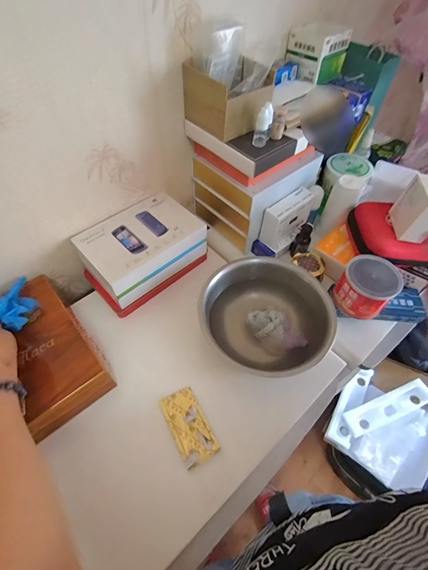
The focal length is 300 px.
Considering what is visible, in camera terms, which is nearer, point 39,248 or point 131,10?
point 131,10

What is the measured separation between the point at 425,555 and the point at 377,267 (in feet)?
1.23

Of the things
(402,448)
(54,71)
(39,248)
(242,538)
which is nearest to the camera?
(54,71)

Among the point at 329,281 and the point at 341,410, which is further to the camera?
the point at 341,410

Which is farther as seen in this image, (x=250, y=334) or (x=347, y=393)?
(x=347, y=393)

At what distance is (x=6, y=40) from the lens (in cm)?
30.0

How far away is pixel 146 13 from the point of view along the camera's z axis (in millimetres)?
366

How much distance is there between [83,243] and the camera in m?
0.48

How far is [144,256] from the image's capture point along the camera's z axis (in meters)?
0.48

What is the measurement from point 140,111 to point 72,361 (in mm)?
380

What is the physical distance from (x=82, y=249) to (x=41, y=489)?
0.32 m

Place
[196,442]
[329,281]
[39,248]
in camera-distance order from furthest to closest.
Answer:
[329,281], [39,248], [196,442]

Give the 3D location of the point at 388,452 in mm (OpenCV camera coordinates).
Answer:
(598, 575, 1015)

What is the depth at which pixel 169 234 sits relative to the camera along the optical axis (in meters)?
0.50

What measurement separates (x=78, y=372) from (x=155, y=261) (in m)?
0.20

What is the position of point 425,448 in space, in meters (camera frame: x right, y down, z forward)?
(0.719, 0.559, 1.008)

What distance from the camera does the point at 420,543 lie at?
0.23 metres

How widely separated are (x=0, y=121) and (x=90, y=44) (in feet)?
0.45

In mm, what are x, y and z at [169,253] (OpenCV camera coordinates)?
(-73, -53, 491)

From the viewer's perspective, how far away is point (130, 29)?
1.195 ft

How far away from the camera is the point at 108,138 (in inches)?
17.13

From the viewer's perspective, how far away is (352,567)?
223 mm

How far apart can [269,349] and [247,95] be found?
1.282ft
